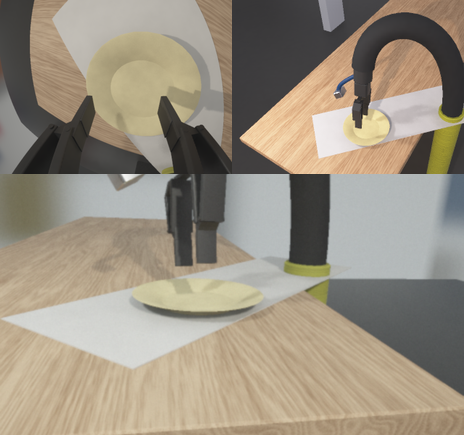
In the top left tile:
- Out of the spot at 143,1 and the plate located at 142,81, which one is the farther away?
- The plate located at 142,81 is further.
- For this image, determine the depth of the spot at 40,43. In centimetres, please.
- About 18.6 cm.
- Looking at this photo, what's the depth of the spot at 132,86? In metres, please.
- It's 0.159 m away.
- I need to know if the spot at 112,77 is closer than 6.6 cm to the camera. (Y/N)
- N
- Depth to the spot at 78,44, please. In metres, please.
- Roughly 0.160 m.
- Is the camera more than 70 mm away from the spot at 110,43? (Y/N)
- Y
